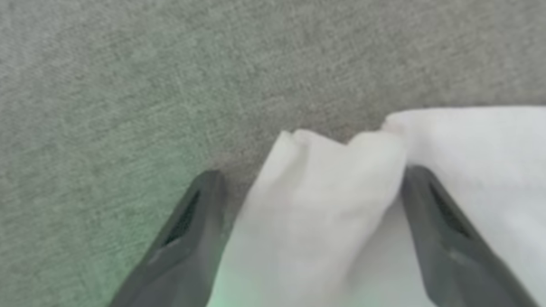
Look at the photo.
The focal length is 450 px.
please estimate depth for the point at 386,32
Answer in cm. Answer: 11.0 cm.
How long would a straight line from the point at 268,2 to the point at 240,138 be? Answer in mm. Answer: 37 mm.
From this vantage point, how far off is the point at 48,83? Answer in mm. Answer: 126 mm.
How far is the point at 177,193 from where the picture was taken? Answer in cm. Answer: 12.0 cm.
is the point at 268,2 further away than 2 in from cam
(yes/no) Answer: Yes.
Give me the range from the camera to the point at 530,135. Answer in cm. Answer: 10.2 cm.
